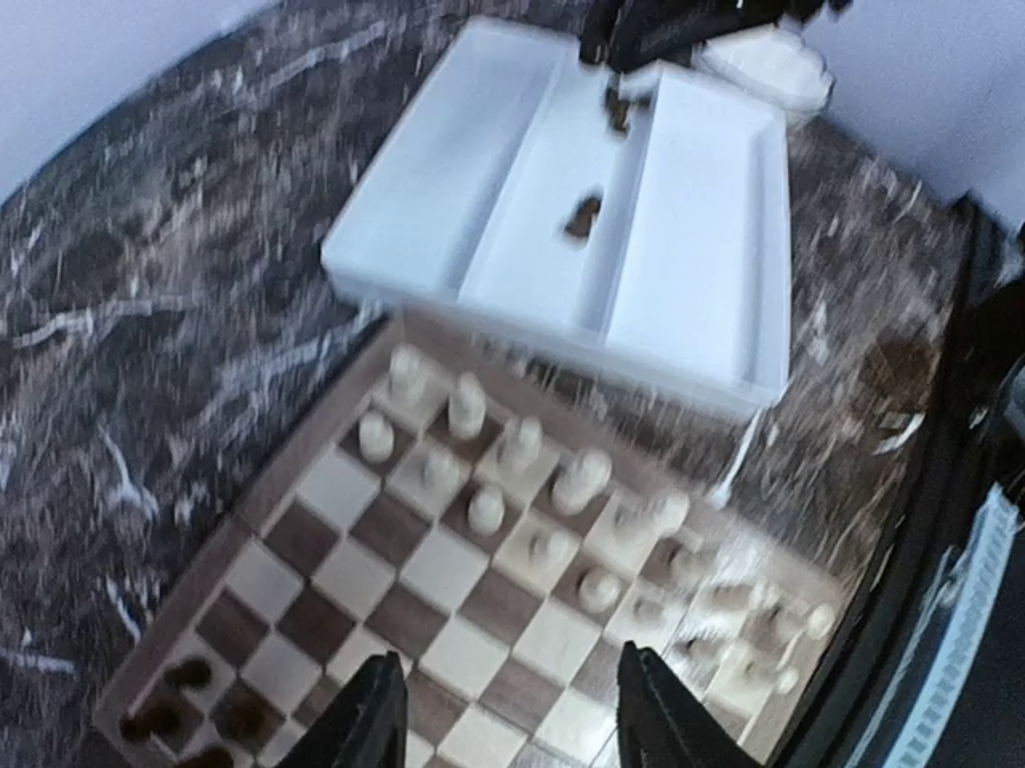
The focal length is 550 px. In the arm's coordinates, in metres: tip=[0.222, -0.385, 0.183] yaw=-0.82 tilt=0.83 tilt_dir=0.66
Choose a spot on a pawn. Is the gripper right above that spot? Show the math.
Pawn: pixel (486, 512)
Where the gripper would land: (479, 639)
Error right in the image ≈ 0.003 m
Error up in the image ≈ 0.057 m
Image right, in the arm's axes = (cos(yaw), sin(yaw)) = (cos(-0.82), sin(-0.82)) = (0.682, -0.731)
Image up, in the arm's axes = (-sin(yaw), cos(yaw)) = (0.731, 0.682)
Move = error right × image right + error up × image up = 0.003 × (0.682, -0.731) + 0.057 × (0.731, 0.682) = (0.044, 0.037) m
Target = tip + move = (0.222, -0.385) + (0.044, 0.037) = (0.266, -0.348) m
Distance to move = √(0.044² + 0.037²) = 0.057 m
Lined up (within 0.02 m)? 0.057 ≥ 0.02, so no
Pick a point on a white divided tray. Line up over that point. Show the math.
White divided tray: pixel (670, 300)
Where the gripper would land: (479, 639)
Error right in the image ≈ 0.119 m
Error up in the image ≈ 0.190 m
Image right, in the arm's axes = (cos(yaw), sin(yaw)) = (cos(-0.82), sin(-0.82)) = (0.682, -0.731)
Image up, in the arm's axes = (-sin(yaw), cos(yaw)) = (0.731, 0.682)
Move = error right × image right + error up × image up = 0.119 × (0.682, -0.731) + 0.190 × (0.731, 0.682) = (0.220, 0.043) m
Target = tip + move = (0.222, -0.385) + (0.220, 0.043) = (0.442, -0.342) m
Distance to move = √(0.220² + 0.043²) = 0.224 m
Lined up before moving (within 0.02 m)? 0.224 ≥ 0.02, so no
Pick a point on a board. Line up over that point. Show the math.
Board: pixel (343, 560)
Where the gripper would land: (479, 639)
Error right in the image ≈ -0.062 m
Error up in the image ≈ 0.035 m
Image right, in the arm's axes = (cos(yaw), sin(yaw)) = (cos(-0.82), sin(-0.82)) = (0.682, -0.731)
Image up, in the arm's axes = (-sin(yaw), cos(yaw)) = (0.731, 0.682)
Move = error right × image right + error up × image up = -0.062 × (0.682, -0.731) + 0.035 × (0.731, 0.682) = (-0.017, 0.069) m
Target = tip + move = (0.222, -0.385) + (-0.017, 0.069) = (0.205, -0.316) m
Distance to move = √((-0.017)² + 0.069²) = 0.071 m
Lined up before moving (within 0.02 m)? 0.071 ≥ 0.02, so no
